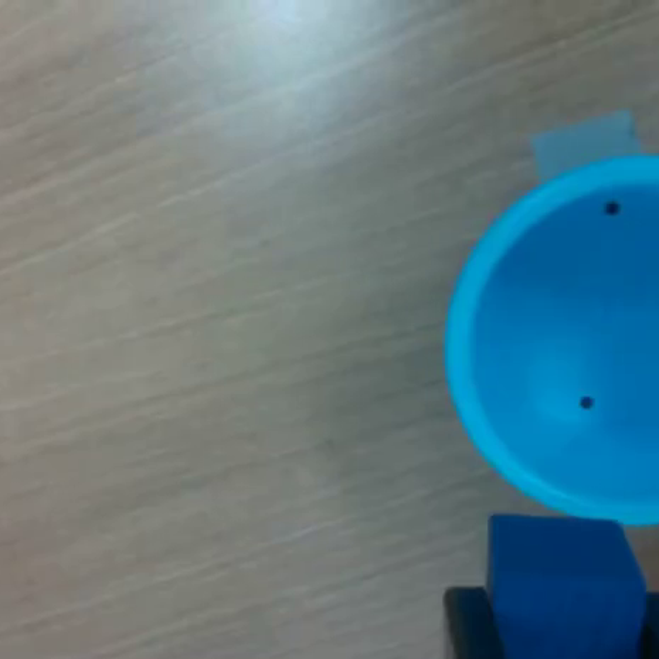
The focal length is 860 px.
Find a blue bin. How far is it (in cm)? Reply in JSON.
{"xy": [642, 329], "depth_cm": 29.4}
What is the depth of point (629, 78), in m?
0.28
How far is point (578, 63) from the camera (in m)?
0.28
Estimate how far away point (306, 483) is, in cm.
32.7
